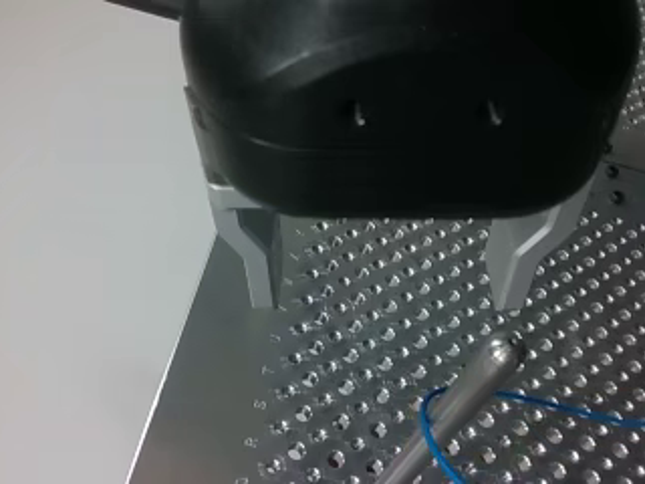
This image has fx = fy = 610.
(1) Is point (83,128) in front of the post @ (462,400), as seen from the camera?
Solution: no
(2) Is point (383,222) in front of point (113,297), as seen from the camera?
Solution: no
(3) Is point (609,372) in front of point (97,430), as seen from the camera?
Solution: no
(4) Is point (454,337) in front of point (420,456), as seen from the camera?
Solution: no
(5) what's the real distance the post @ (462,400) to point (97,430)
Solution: My estimate is 18.6 centimetres.
